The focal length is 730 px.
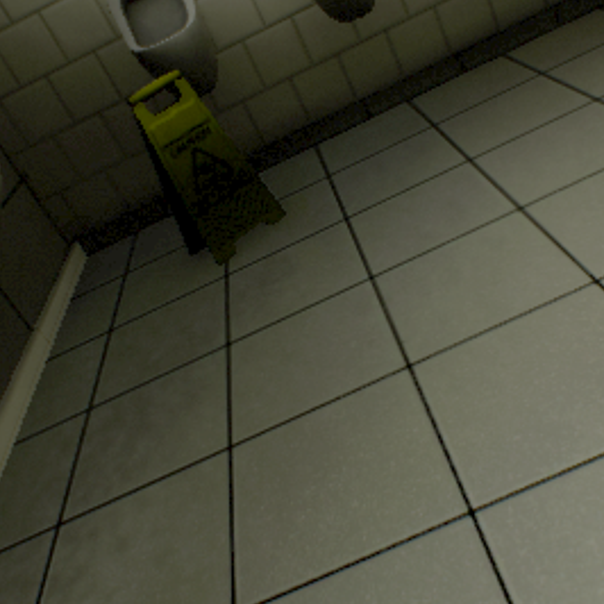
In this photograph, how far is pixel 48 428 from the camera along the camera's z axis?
240cm

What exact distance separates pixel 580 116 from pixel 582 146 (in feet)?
0.79

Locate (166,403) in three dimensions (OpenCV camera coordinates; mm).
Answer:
(-400, 295, 2200)

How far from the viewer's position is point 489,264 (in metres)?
2.02

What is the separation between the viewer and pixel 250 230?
9.92 feet

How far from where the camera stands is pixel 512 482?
4.58ft

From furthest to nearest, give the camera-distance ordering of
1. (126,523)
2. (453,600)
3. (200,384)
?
(200,384) → (126,523) → (453,600)

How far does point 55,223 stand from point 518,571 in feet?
9.57

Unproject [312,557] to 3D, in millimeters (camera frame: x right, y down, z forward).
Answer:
(22, 501, 1471)

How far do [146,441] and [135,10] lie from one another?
204cm

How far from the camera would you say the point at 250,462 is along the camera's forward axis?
5.90 ft

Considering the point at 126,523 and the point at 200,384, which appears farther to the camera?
the point at 200,384

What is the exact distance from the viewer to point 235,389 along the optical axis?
2092mm

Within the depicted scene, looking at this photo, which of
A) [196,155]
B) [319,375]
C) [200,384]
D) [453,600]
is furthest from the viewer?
[196,155]

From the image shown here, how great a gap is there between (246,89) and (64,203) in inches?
41.7

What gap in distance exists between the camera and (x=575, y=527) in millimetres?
1258

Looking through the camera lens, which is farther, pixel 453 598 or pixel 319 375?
pixel 319 375

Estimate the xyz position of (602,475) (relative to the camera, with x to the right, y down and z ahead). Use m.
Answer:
(0.54, 0.31, 1.32)

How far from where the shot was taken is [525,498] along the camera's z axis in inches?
53.3

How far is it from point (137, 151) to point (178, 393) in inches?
66.7

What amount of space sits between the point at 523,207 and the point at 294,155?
1.61 metres

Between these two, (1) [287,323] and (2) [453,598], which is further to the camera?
(1) [287,323]

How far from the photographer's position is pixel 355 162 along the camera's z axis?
313cm
